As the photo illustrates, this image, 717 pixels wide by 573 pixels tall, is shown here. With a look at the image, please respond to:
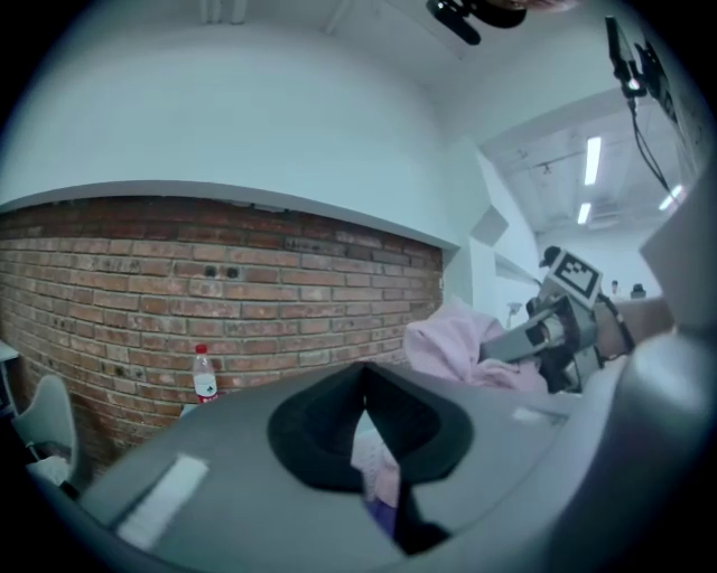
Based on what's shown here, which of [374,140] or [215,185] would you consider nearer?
[215,185]

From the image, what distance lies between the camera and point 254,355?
1.564 feet

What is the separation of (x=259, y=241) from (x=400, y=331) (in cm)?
71.7

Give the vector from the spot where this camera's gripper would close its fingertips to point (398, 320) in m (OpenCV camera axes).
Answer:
(0.175, 0.136, 0.682)

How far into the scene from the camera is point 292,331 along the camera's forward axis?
1.801ft

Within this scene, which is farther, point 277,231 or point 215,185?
point 277,231

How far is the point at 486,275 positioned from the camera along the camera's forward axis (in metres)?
0.94

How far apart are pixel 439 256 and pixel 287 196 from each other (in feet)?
2.99

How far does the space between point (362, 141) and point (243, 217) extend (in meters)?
0.55

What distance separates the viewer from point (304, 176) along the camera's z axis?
0.46 m

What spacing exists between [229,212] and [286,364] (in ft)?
1.82

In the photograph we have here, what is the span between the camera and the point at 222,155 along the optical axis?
33.2 centimetres

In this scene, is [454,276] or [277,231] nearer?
[277,231]

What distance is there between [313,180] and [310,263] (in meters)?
0.28

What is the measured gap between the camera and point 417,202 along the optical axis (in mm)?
718

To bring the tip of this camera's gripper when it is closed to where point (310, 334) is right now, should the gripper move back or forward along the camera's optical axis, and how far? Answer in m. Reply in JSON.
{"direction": "forward", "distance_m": 0.471}

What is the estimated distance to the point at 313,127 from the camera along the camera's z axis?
1.560 ft

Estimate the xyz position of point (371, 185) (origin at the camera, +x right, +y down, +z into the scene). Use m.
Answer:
(0.042, -0.364, 0.586)

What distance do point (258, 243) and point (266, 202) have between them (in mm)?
138

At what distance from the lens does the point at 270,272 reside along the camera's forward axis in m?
0.53

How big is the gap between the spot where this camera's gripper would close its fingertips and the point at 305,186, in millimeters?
519

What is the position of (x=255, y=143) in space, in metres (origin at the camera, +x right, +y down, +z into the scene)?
(-0.317, -0.421, 0.380)

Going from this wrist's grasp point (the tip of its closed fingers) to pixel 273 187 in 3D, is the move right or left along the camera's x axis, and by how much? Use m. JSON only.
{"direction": "left", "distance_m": 0.252}

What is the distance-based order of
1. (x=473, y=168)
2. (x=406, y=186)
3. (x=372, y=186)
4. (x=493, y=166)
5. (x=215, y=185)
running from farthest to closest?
(x=493, y=166) → (x=473, y=168) → (x=406, y=186) → (x=372, y=186) → (x=215, y=185)

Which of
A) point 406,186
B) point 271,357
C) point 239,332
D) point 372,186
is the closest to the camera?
point 239,332

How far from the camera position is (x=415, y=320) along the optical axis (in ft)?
2.79

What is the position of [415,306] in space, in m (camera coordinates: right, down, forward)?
(0.287, 0.130, 0.856)
